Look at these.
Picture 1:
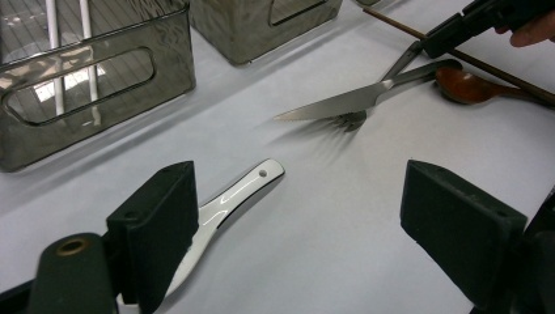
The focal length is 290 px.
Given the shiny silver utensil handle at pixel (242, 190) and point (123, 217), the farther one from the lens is the shiny silver utensil handle at pixel (242, 190).
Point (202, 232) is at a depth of 7.2 in.
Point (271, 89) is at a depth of 10.2 in.
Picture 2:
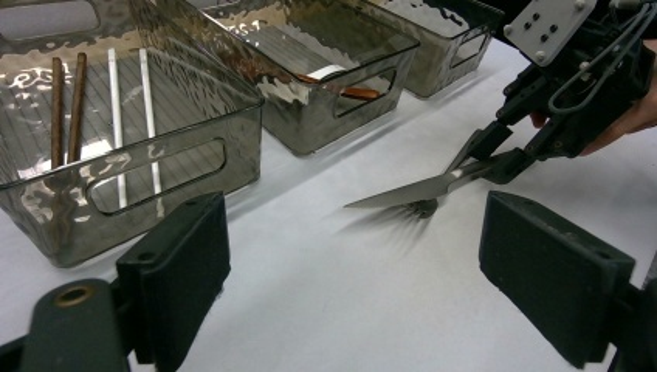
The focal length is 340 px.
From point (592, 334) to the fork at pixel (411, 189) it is 8.5 in.
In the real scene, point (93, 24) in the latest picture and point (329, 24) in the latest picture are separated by 10.1 in, point to point.
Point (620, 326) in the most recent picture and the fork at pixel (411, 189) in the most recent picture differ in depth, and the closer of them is point (620, 326) in the most recent picture.
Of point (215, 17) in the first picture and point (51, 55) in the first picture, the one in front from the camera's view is point (51, 55) in the first picture.
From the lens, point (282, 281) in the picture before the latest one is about 7.3 in away.
